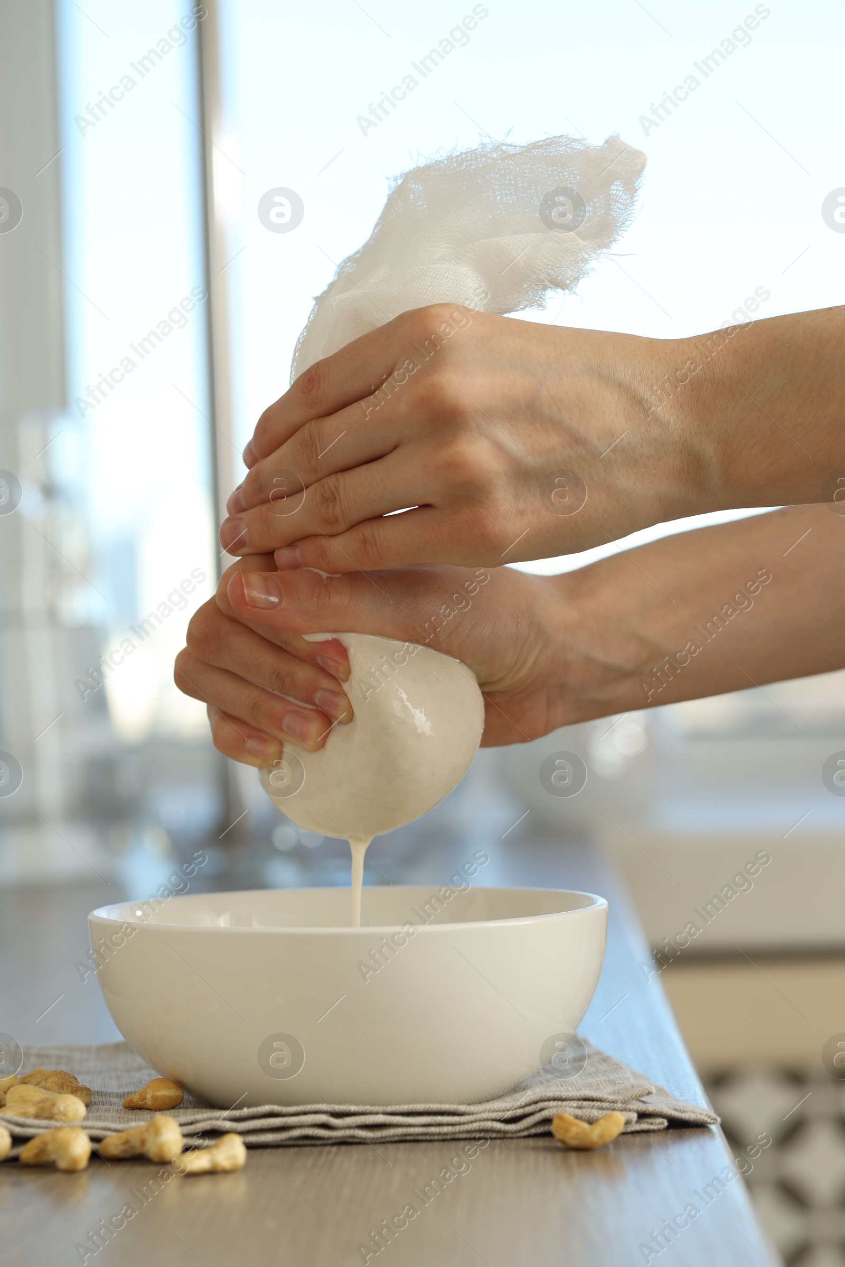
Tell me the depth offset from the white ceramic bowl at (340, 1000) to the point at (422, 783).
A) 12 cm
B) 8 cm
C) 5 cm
A
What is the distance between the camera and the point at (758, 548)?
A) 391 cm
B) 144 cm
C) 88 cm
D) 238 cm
C
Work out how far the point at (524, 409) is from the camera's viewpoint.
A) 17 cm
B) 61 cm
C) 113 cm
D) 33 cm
B
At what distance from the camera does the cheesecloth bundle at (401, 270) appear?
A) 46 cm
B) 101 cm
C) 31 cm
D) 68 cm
D
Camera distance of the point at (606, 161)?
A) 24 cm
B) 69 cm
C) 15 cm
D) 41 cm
B
